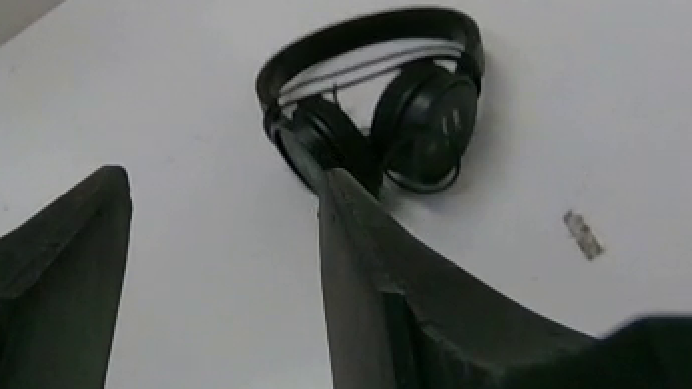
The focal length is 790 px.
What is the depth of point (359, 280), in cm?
9.3
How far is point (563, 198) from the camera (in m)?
0.425
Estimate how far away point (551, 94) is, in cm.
48.0
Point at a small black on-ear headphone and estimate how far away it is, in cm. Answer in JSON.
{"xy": [425, 110], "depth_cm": 42.7}
